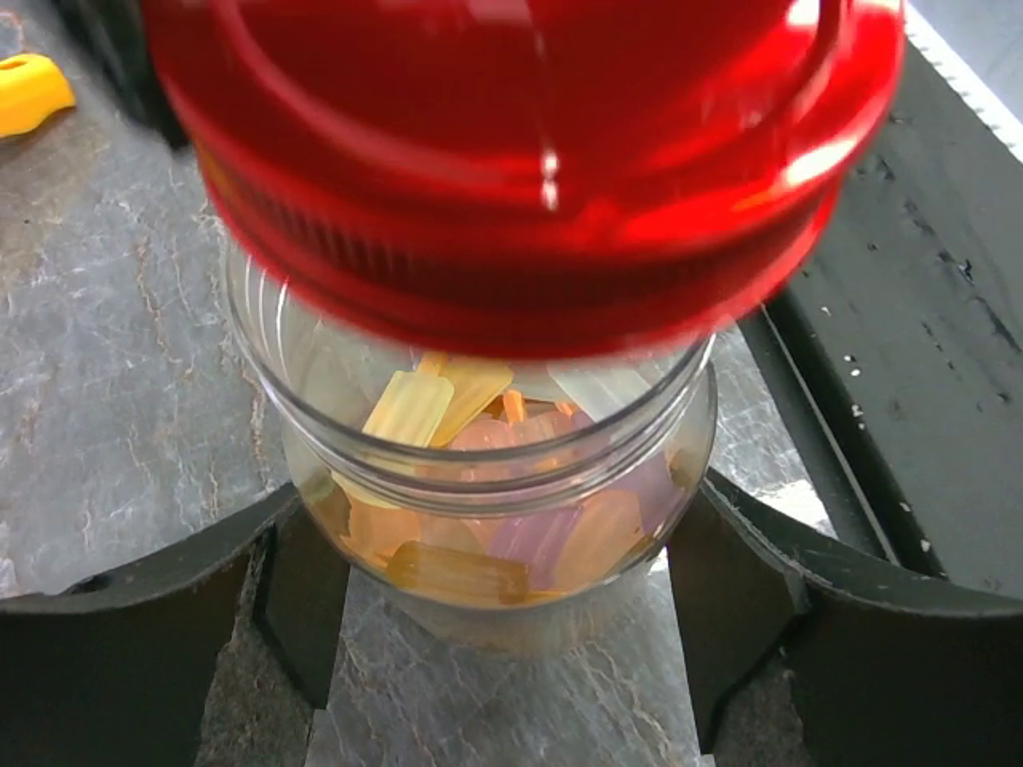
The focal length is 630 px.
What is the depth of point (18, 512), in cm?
19.3
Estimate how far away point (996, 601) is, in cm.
6.7
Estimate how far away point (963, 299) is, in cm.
21.7
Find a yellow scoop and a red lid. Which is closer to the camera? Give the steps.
Yellow scoop: at (34, 87), depth ≈ 26.7 cm
Red lid: at (481, 176), depth ≈ 3.9 cm
Comparison: 3.9 < 26.7
Closer: red lid
